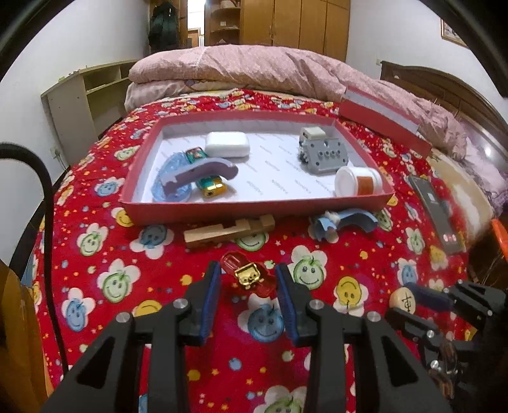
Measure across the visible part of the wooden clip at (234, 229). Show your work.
Actual size: about 7.5 cm
Edges: (184, 240), (274, 221)
Apparent size = sqrt((274 - 184)^2 + (240 - 221)^2) = 92 px
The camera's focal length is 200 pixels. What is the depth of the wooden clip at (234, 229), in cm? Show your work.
Distance from the camera = focal length * actual size / apparent size = 200 * 7.5 / 92 = 16.3 cm
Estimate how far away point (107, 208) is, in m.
0.17
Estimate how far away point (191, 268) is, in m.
0.15
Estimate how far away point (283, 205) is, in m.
0.16
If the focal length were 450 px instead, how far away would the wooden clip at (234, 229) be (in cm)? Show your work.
Distance from the camera = focal length * actual size / apparent size = 450 * 7.5 / 92 = 36.7 cm
